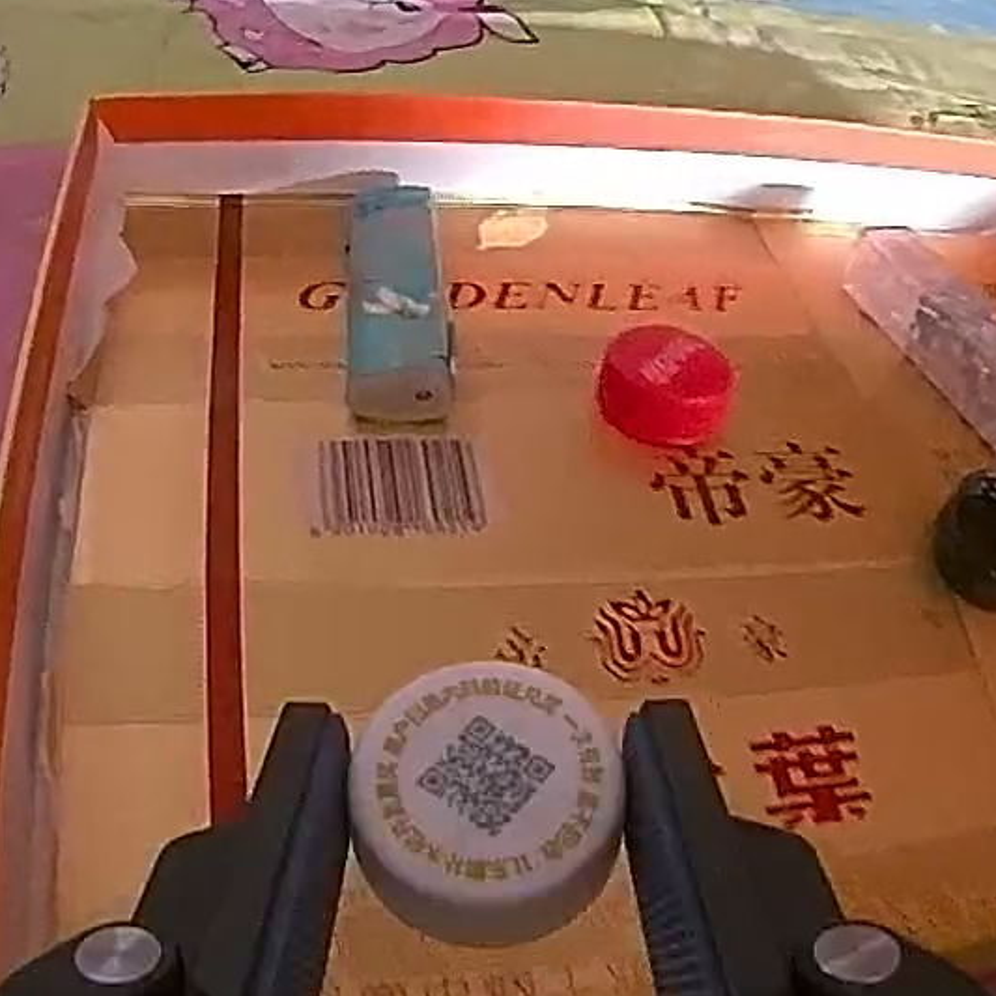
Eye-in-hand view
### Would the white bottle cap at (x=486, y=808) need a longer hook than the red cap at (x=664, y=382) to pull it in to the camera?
no

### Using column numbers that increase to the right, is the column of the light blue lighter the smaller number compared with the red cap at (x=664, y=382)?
yes

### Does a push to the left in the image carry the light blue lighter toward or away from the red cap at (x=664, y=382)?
away from

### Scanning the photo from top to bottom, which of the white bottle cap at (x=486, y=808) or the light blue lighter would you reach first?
the light blue lighter

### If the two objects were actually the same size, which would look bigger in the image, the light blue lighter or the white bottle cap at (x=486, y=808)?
the white bottle cap

